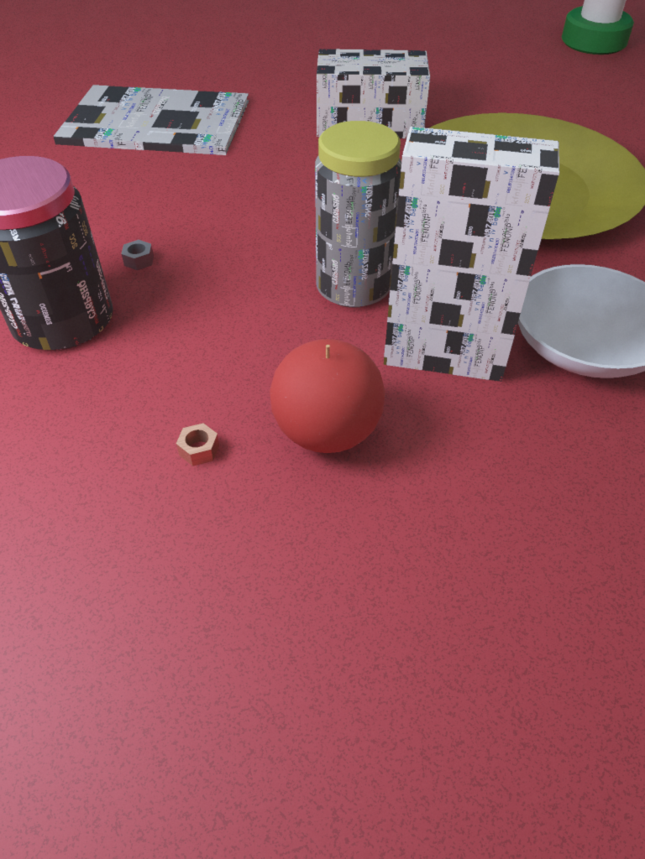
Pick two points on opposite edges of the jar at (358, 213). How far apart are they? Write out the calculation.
Actual span ≈ 14.7 cm
Edges: (358, 121), (358, 307)
Span in pixels = 307 − 121 = 186 px
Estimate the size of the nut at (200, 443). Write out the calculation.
Actual span ≈ 2.9 cm
Edges: (177, 449), (217, 439)
Span in pixels = √((217 − 177)² + (449 − 439)²) = 41 px
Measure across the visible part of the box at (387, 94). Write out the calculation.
Actual span ≈ 12.2 cm
Edges: (317, 93), (428, 95)
Span in pixels = √((428 − 317)² + (95 − 93)²) = 111 px
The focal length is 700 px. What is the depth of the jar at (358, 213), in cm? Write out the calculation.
Distance = focal length × actual span ÷ span in pixels = 700 × 14.7 ÷ 186 = 55.3 cm
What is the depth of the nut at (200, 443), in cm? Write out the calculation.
Distance = focal length × actual span ÷ span in pixels = 700 × 2.9 ÷ 41 = 49.5 cm
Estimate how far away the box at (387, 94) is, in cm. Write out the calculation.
Distance = focal length × actual span ÷ span in pixels = 700 × 12.2 ÷ 111 = 76.9 cm
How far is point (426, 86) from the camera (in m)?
0.763
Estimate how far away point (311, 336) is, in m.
0.586
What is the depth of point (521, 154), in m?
0.428
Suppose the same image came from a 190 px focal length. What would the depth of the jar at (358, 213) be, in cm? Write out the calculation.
Distance = focal length × actual span ÷ span in pixels = 190 × 14.7 ÷ 186 = 15.0 cm
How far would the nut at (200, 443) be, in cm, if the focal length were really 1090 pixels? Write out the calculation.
Distance = focal length × actual span ÷ span in pixels = 1090 × 2.9 ÷ 41 = 77.1 cm
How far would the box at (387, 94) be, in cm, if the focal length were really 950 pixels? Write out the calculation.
Distance = focal length × actual span ÷ span in pixels = 950 × 12.2 ÷ 111 = 104.4 cm
